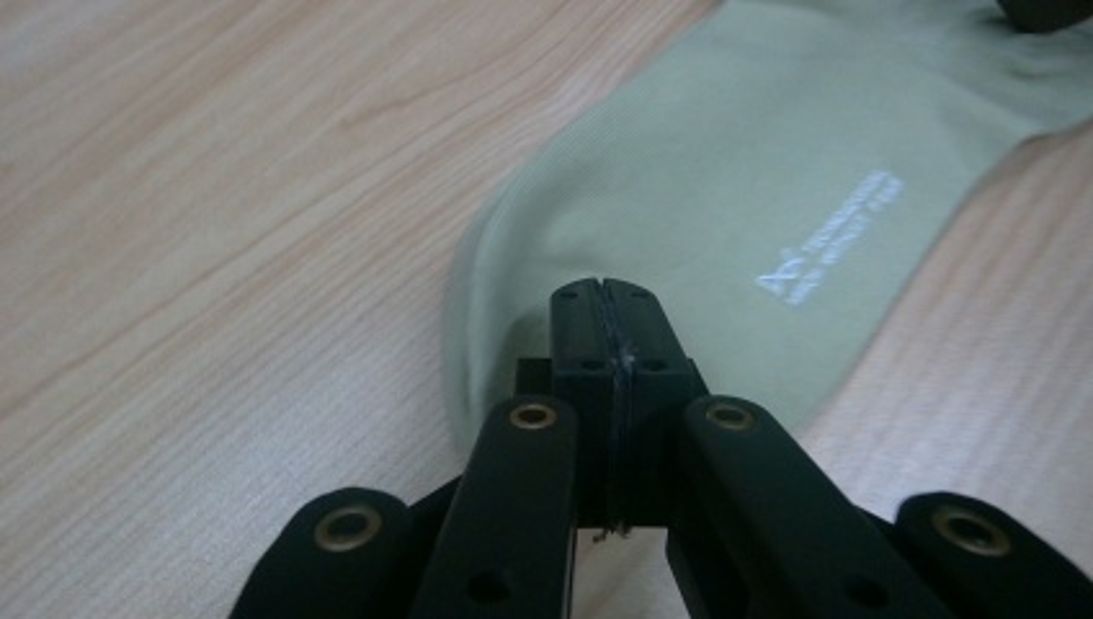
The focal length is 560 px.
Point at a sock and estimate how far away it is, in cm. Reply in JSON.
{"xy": [720, 166], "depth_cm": 13.1}
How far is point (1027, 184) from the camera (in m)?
0.138
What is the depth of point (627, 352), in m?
0.082
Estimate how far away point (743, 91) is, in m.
0.144
